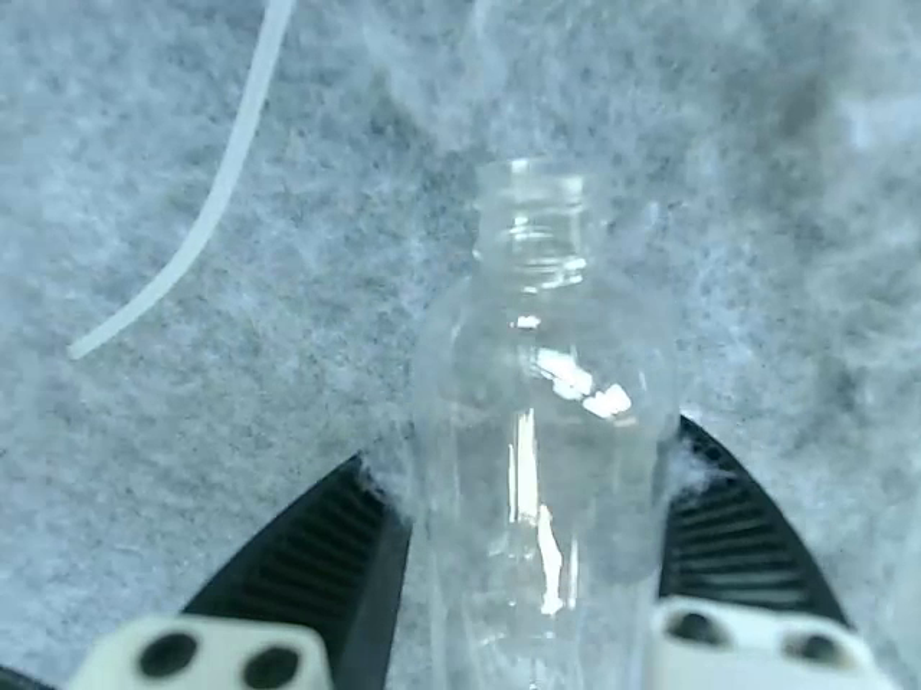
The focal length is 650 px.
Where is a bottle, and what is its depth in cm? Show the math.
Location: (544, 416)
Edge pixels: (415, 424), (677, 424)
Size in pixels = 677 − 415 = 262 px
Physical size ≈ 4.9 cm
Depth = focal length × physical size / size in pixels = 650 × 4.9 / 262 = 12.2 cm
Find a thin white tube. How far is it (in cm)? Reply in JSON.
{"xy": [183, 265], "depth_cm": 12.2}
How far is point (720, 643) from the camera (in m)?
0.073
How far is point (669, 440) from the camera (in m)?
0.117
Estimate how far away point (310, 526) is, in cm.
10.1
